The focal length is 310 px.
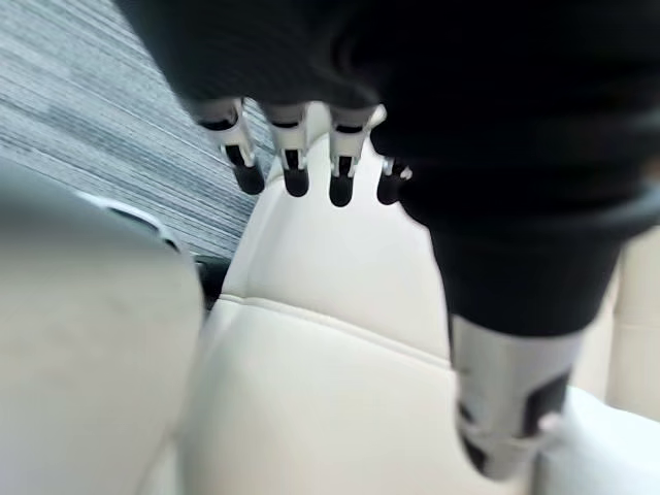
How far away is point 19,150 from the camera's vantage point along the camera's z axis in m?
0.511

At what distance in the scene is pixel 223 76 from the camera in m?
0.067

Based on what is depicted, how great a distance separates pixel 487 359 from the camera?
62mm

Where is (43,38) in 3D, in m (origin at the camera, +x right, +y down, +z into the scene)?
(-0.503, -0.375, 0.518)

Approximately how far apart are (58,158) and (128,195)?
0.117m

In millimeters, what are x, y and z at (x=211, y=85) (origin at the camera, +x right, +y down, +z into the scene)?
(-29, -39, 71)

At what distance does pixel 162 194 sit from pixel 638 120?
0.675m

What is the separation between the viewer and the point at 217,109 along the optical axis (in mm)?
98

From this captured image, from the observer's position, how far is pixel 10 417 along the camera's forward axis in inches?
4.88

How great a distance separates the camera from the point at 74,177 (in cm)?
54.3

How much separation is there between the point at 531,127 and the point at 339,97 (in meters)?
0.043

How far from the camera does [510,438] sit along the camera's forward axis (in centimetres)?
7.0

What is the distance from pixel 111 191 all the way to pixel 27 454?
556 mm

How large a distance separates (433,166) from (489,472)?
0.258 feet

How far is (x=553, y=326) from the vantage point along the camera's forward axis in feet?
0.177

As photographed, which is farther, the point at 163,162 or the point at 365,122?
the point at 163,162

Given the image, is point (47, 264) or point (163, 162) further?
point (163, 162)

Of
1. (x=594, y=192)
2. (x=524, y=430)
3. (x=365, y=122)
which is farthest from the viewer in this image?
(x=365, y=122)

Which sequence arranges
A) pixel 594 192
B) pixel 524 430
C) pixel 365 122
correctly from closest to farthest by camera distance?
pixel 594 192 → pixel 524 430 → pixel 365 122

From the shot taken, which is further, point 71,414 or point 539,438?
point 71,414

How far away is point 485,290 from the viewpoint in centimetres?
5.5

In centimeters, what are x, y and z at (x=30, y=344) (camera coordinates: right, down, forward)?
(-12.7, 3.6, 12.8)

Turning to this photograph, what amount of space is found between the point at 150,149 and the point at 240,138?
574mm
